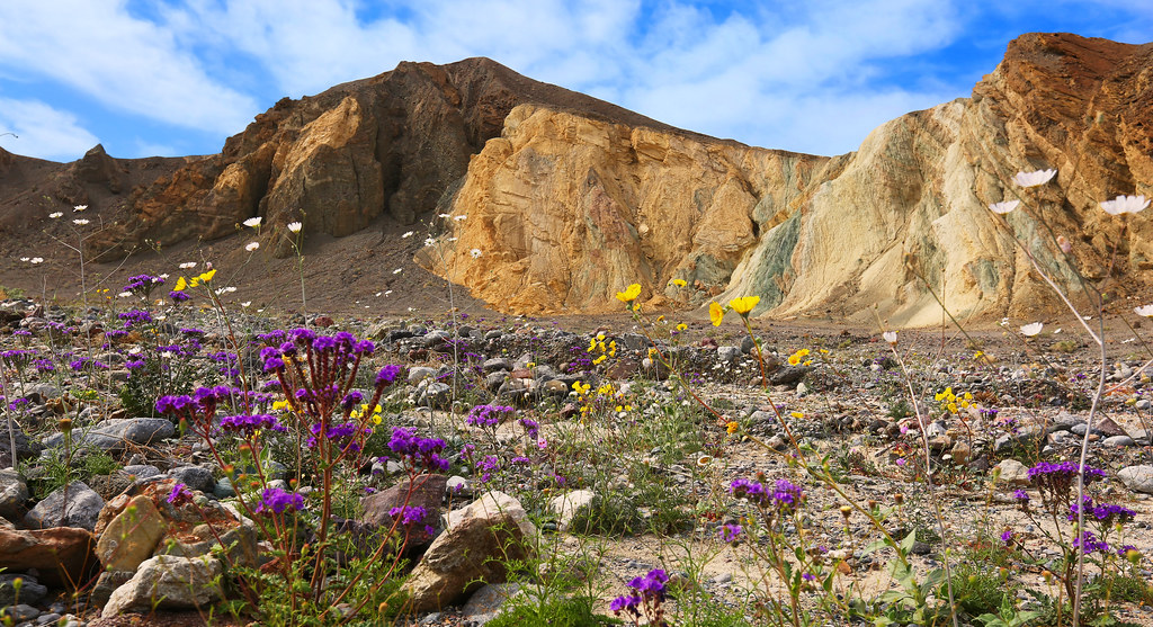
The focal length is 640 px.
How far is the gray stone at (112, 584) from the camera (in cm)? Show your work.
Edge pixels: (128, 571), (94, 606)
Actual size ≈ 21.8 cm
Apparent size = √((128 − 94)² + (606 − 571)²) = 49 px
Depth = focal length × actual size / apparent size = 640 × 21.8 / 49 = 284.7 cm
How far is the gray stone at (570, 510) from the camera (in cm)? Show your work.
Edge pixels: (592, 491), (558, 528)
Actual size ≈ 30.4 cm
Apparent size = √((592 − 558)² + (528 − 491)²) = 50 px
Depth = focal length × actual size / apparent size = 640 × 30.4 / 50 = 389.1 cm
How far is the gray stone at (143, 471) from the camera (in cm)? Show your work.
Edge pixels: (120, 471), (161, 471)
Actual size ≈ 24.5 cm
Apparent size = 161 − 120 = 41 px
Depth = focal length × actual size / apparent size = 640 × 24.5 / 41 = 382.4 cm
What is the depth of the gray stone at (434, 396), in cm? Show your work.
Edge pixels: (417, 395), (451, 395)
Actual size ≈ 35.7 cm
Apparent size = 451 − 417 = 34 px
Depth = focal length × actual size / apparent size = 640 × 35.7 / 34 = 672.0 cm
